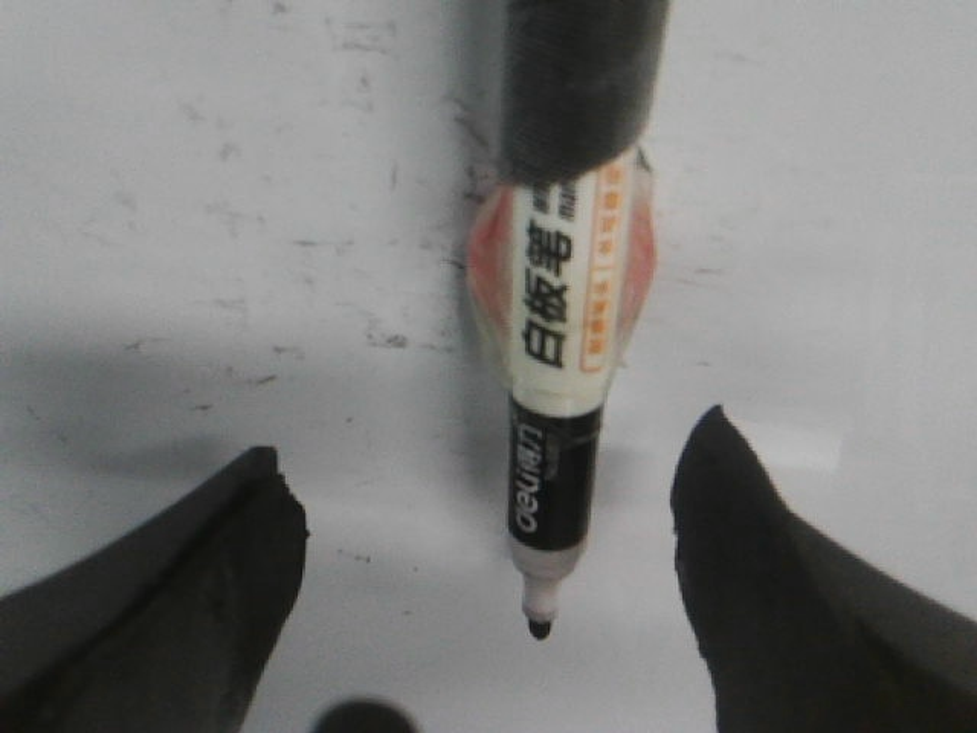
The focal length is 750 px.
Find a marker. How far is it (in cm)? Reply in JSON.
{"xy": [561, 248], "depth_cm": 9.7}
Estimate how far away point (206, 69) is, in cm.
11.5
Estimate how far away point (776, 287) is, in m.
0.130
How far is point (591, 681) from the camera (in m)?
0.188
